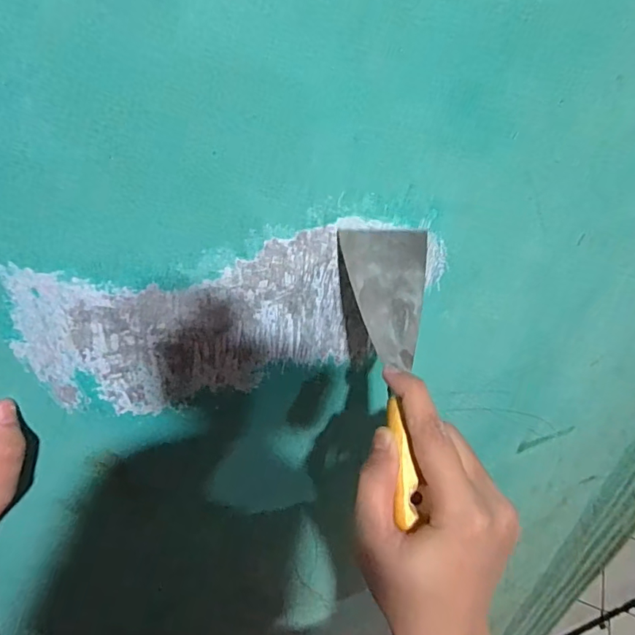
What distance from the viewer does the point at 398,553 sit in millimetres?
240

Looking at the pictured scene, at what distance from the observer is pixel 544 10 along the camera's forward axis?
237 millimetres

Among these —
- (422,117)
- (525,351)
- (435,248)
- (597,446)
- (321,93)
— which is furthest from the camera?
(597,446)

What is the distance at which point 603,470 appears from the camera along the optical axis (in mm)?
669

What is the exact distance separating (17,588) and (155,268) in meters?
0.279

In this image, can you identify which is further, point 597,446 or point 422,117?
point 597,446

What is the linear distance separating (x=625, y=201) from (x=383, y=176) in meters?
0.201

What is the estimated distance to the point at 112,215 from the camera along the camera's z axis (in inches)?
8.72

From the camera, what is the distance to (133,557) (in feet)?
1.325

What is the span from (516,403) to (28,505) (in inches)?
15.93

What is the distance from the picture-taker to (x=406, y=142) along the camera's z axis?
10.04 inches

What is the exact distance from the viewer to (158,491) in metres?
0.361

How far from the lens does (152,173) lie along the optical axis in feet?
0.711

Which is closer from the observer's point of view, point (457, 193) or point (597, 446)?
point (457, 193)

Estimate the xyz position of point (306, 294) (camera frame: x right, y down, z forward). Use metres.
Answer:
(-0.006, -0.014, 0.296)

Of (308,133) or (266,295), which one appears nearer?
(308,133)

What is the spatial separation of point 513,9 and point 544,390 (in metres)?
0.353

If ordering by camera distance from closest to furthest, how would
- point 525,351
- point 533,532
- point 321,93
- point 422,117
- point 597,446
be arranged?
point 321,93 < point 422,117 < point 525,351 < point 597,446 < point 533,532

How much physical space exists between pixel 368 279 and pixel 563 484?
1.746ft

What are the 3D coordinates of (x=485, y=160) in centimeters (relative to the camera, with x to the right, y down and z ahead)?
(9.7, -9.0, 28.1)

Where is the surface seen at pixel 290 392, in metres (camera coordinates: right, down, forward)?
(-0.019, 0.052, 0.346)

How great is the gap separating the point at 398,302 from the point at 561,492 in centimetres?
54.5

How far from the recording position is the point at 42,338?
9.78 inches
